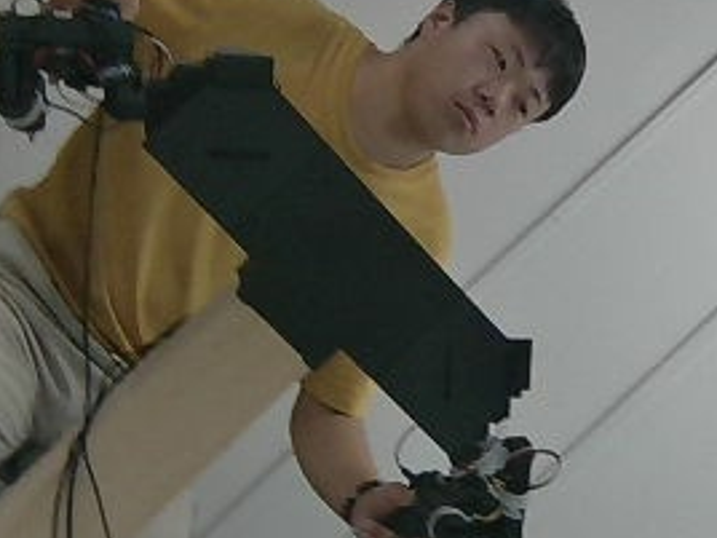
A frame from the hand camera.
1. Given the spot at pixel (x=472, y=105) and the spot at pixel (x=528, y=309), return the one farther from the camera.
spot at pixel (x=528, y=309)
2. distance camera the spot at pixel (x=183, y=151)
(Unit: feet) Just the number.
3.7
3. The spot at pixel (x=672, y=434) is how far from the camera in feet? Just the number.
8.9
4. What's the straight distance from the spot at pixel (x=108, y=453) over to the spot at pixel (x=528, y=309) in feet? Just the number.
5.1
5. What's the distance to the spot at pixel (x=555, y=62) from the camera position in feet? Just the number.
4.7
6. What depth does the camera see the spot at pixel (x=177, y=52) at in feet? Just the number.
4.8
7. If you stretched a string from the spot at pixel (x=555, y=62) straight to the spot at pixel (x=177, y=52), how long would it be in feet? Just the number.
1.4
